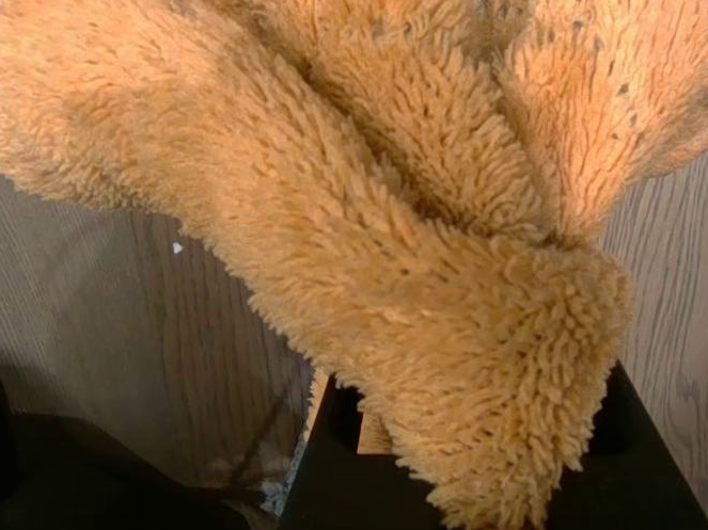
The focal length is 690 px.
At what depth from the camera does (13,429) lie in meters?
0.54

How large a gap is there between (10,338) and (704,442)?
527 millimetres

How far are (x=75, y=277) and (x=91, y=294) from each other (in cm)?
1.6

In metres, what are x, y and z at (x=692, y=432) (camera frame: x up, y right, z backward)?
(-0.128, 0.259, -0.507)

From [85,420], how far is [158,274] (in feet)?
0.48

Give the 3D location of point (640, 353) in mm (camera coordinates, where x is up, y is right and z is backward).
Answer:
(-64, 206, -480)

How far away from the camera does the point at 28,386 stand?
0.54m

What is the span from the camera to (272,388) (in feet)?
1.70

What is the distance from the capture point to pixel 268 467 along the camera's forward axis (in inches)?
21.56

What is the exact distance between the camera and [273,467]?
0.55 meters

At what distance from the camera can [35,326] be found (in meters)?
0.52

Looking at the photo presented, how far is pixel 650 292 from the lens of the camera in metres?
0.46

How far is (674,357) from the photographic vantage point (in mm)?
479

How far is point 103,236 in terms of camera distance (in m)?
0.48

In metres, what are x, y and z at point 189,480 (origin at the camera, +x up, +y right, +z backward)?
(-0.173, -0.130, -0.562)
